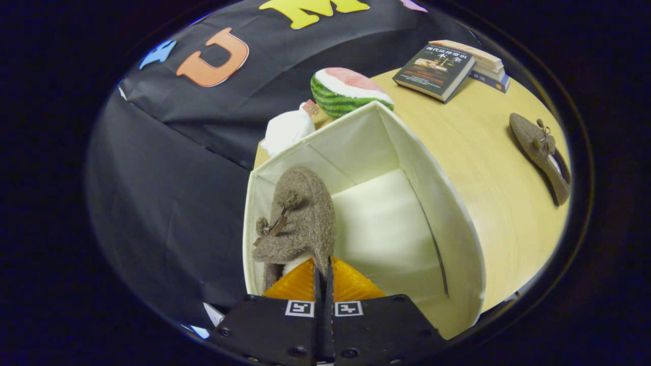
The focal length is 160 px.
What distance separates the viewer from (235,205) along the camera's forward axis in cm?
76.1

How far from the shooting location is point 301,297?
0.234ft

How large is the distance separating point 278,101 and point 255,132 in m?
0.216

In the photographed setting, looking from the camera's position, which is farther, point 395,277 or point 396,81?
point 396,81

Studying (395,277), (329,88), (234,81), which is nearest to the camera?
(395,277)

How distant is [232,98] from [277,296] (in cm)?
77.6

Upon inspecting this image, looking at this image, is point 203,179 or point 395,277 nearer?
point 395,277

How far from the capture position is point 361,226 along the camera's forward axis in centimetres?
25.7

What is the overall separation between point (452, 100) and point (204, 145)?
107.0cm

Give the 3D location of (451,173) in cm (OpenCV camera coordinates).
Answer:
(21.0, -2.5, 22.5)

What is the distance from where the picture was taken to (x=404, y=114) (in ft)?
1.070

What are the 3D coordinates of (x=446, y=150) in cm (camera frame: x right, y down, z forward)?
(21.6, -7.5, 24.2)

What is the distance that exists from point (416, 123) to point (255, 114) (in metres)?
0.646

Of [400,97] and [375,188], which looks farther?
[400,97]

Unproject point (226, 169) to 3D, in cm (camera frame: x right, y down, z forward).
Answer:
(-56.5, -10.1, 75.5)

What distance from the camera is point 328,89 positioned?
0.295 metres

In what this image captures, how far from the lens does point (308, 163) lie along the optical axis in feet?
0.717

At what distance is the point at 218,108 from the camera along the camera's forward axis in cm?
52.6

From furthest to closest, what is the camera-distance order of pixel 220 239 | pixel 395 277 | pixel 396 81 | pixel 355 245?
pixel 220 239 → pixel 396 81 → pixel 355 245 → pixel 395 277

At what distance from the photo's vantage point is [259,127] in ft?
2.234

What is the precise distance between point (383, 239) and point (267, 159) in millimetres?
474

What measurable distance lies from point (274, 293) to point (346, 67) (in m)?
0.743

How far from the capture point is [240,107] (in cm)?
55.9
